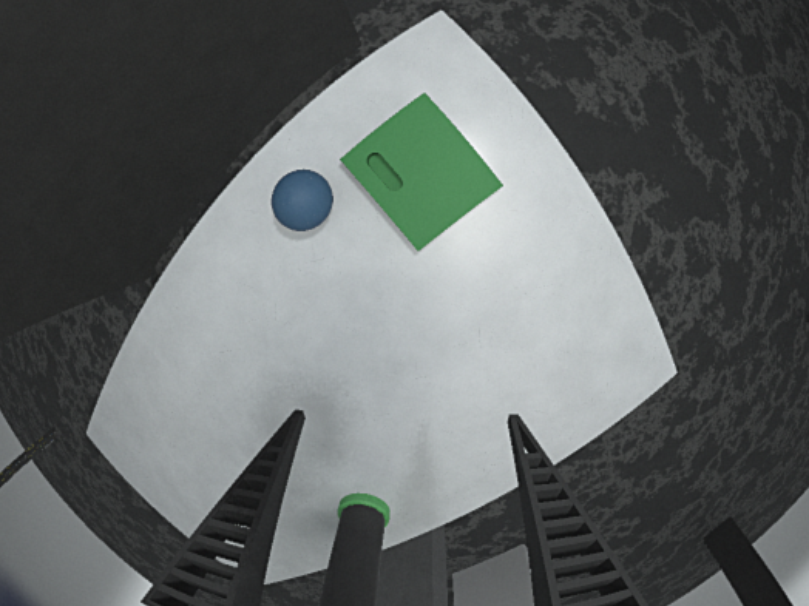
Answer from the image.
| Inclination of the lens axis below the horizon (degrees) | 74 |
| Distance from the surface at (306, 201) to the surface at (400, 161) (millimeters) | 107 |
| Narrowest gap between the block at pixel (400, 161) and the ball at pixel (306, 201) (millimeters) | 25 |
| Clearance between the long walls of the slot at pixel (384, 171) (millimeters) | 18 |
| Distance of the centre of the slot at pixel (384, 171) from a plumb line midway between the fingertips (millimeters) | 138 |
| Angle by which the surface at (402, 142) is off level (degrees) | 0 |
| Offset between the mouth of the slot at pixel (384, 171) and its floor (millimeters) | 15 |
